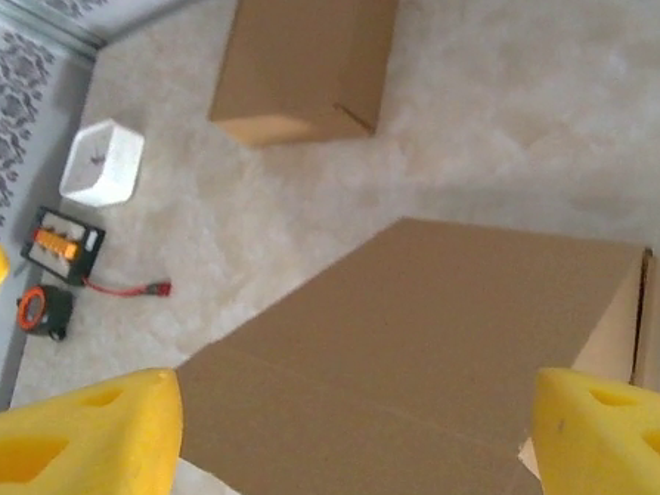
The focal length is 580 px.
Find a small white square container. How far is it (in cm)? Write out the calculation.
Position in the image: (102, 170)
Endpoints: (91, 206), (115, 123)
Size in pixels = √((115 − 91)² + (206 − 123)²) = 86 px
True size ≈ 9.9 cm
Distance = focal length × true size / size in pixels = 580 × 9.9 / 86 = 66.8 cm
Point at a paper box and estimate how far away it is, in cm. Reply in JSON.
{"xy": [301, 79], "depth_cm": 46.3}
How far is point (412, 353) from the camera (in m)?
0.224
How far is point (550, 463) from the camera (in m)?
0.087
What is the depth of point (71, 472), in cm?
6.1
